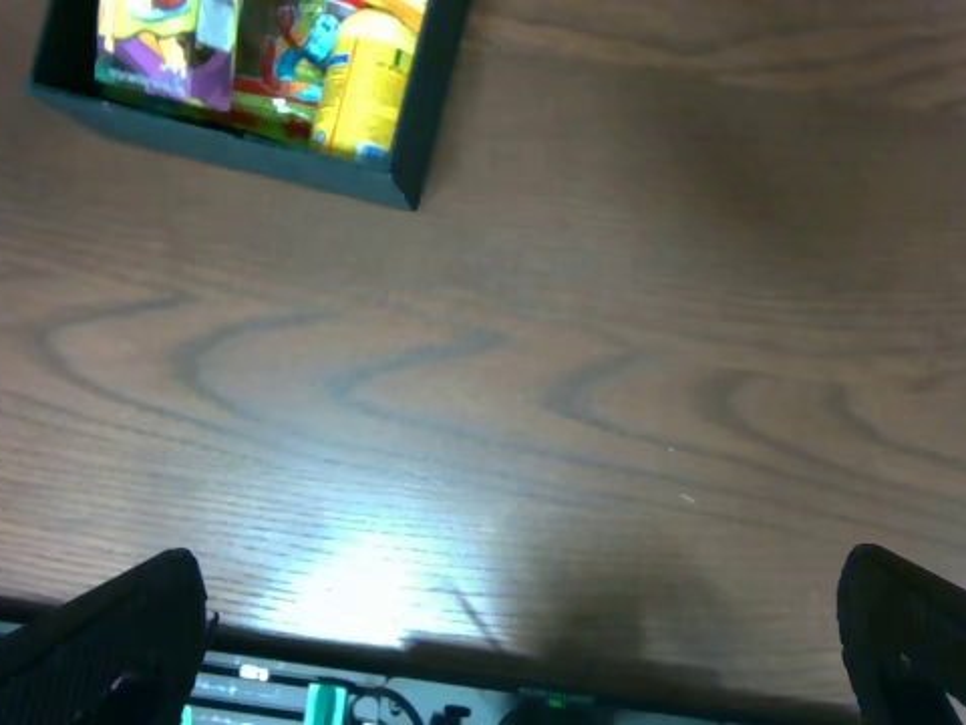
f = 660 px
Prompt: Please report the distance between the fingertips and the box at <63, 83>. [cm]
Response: 42.1 cm.

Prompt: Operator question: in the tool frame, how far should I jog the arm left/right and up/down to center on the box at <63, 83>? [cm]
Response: 25.8 cm to the left / 6.1 cm up.

